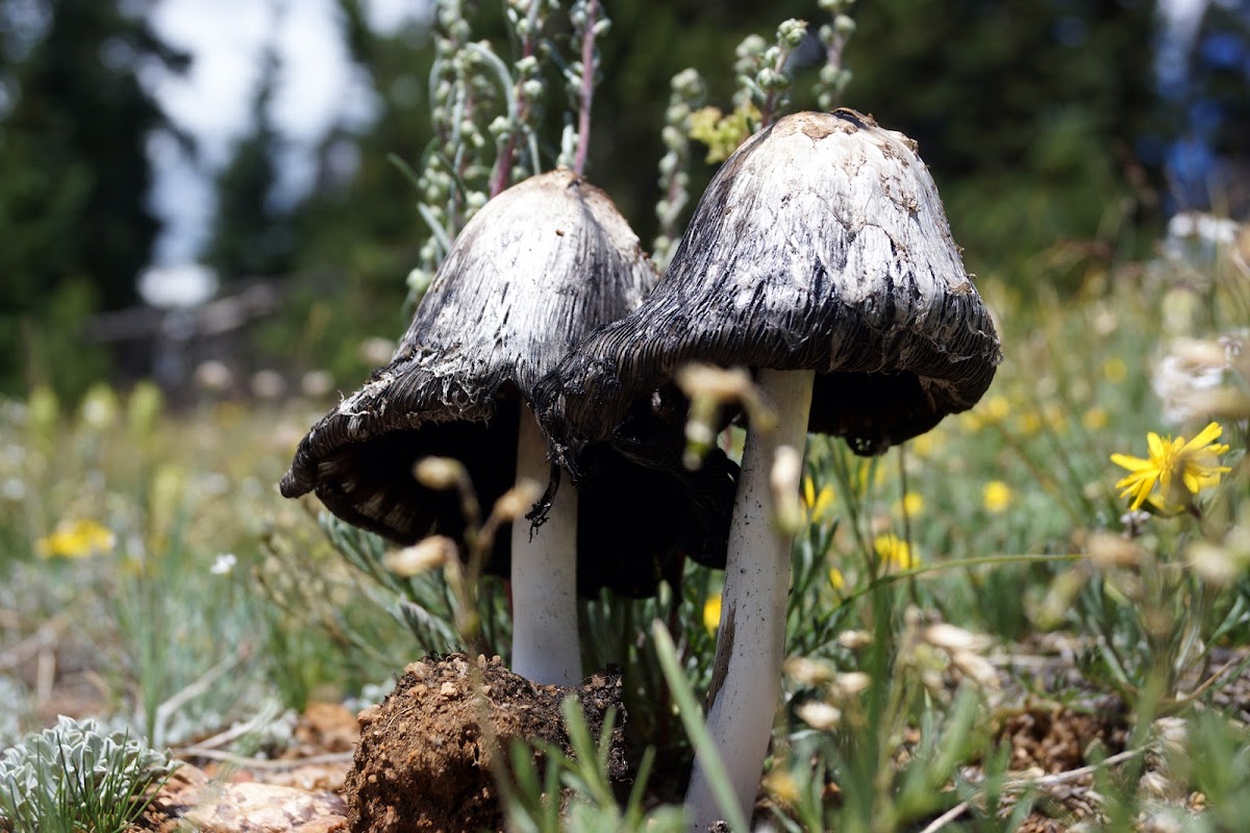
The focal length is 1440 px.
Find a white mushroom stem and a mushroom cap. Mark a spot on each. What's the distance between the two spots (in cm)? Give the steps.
White mushroom stem: pixel (545, 575), depth ≈ 38.2 cm
Mushroom cap: pixel (801, 293), depth ≈ 31.3 cm
Gap across the image ≈ 9.1 cm
Depth gap = 38.2 - 31.3 = 6.9 cm
Straight-line distance = √(gap across the image² + depth gap²) = √(9.1² + 6.9²) = 11.4 cm
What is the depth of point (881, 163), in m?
0.34
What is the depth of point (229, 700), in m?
0.51
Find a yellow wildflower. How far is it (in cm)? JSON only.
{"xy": [1173, 470], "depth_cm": 33.8}
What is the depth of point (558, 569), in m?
0.38
